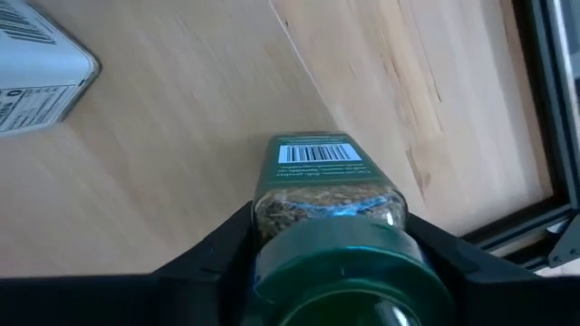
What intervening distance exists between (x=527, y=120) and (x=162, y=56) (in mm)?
356

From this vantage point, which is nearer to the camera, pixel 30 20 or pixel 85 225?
pixel 30 20

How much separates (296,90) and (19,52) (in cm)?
10.8

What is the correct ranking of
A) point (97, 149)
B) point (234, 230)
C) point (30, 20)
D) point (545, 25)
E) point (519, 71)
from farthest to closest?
point (519, 71), point (545, 25), point (97, 149), point (30, 20), point (234, 230)

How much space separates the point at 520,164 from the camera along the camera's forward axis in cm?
32.7

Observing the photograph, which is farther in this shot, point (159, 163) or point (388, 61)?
point (388, 61)

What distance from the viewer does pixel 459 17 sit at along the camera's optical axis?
278mm

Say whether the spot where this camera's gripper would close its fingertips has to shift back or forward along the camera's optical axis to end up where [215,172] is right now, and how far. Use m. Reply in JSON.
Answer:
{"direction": "forward", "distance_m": 0.051}

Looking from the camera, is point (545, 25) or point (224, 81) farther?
point (545, 25)

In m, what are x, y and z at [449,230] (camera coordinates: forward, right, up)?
(0.349, 0.184, -0.078)

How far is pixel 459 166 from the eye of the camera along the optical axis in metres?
0.325

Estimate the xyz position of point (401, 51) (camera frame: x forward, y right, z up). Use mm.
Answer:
(285, 103, 110)

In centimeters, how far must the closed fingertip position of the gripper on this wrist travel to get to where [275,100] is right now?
6.9

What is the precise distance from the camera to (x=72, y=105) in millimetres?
145

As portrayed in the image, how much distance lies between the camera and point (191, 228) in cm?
16.9

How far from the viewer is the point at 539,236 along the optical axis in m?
0.352

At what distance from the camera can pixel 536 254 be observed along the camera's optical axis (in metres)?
0.352

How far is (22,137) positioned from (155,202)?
0.236 ft

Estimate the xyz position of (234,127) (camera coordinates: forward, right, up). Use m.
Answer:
(0.153, -0.032, 0.020)

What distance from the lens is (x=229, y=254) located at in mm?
66

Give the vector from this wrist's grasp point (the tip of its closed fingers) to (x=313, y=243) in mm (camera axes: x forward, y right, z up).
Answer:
(-49, -7, 2)

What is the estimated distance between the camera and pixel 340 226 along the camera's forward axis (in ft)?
0.212

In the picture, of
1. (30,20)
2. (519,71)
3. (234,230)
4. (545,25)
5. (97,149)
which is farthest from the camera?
(519,71)

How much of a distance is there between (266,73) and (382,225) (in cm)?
10.4

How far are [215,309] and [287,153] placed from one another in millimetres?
67

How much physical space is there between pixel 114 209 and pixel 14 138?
2.30 inches

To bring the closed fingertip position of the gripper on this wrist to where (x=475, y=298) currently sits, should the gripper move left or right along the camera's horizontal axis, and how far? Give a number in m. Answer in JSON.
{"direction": "right", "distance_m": 0.024}
